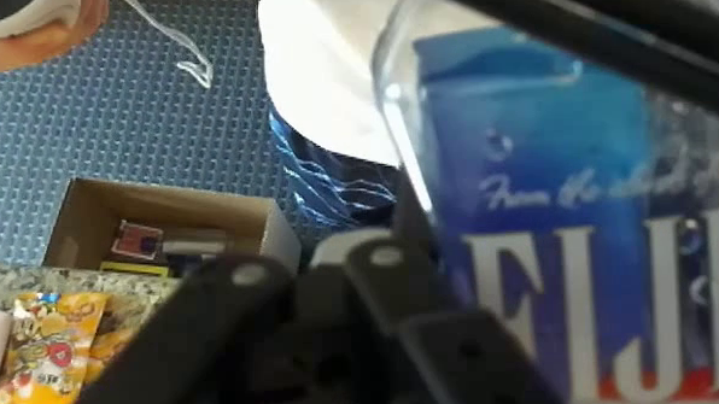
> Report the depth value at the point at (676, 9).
10.7 cm
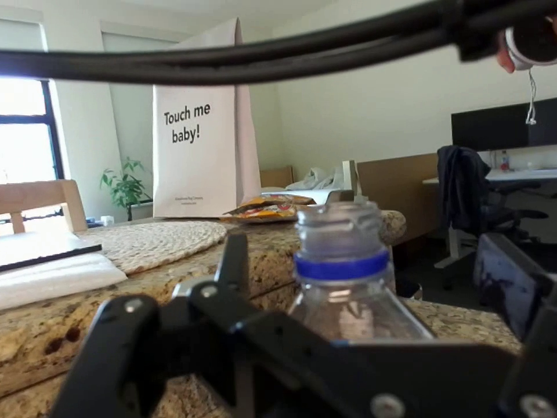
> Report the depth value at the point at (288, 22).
494.7 cm
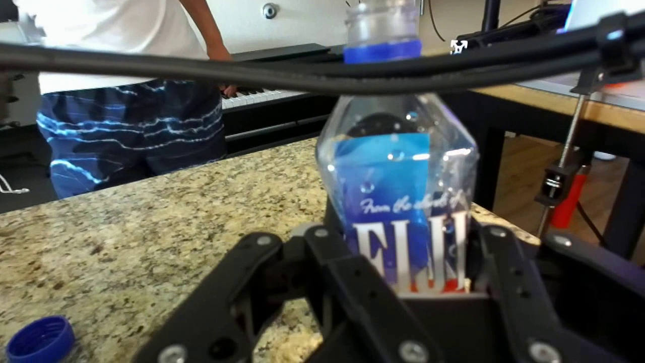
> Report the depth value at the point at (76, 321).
25.2 cm
